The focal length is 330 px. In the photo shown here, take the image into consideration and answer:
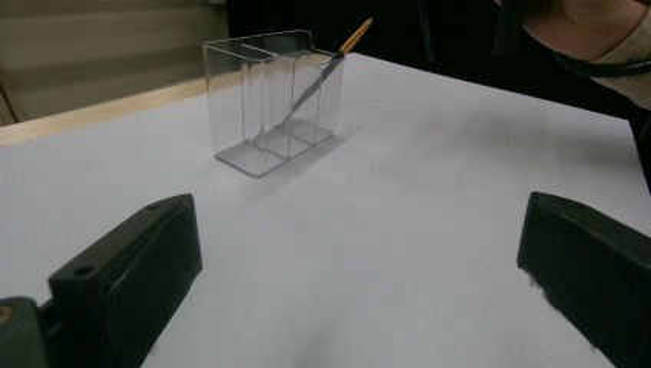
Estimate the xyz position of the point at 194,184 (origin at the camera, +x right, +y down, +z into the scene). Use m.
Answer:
(-0.108, 0.000, 0.274)

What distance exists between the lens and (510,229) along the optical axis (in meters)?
0.267

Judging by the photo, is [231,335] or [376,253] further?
[376,253]

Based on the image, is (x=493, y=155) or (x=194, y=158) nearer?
(x=194, y=158)

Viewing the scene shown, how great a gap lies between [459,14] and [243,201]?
2.613 ft

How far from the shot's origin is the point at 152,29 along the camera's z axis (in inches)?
56.51

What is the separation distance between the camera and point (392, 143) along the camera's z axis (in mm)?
375

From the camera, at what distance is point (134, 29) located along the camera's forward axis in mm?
1374

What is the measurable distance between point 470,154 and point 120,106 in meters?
0.433

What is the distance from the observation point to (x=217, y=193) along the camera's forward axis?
0.266 metres

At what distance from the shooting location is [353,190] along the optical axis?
289 millimetres

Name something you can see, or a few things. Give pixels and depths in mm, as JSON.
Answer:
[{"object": "holder", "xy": [264, 100], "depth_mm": 258}]

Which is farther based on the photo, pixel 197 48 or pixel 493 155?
pixel 197 48

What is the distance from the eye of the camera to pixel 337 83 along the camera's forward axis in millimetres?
335

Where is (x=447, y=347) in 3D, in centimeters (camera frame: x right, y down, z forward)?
(6.5, 8.7, 17.7)

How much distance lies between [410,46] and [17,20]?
49.39 inches

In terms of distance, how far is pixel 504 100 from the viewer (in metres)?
0.545

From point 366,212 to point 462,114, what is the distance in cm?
29.0
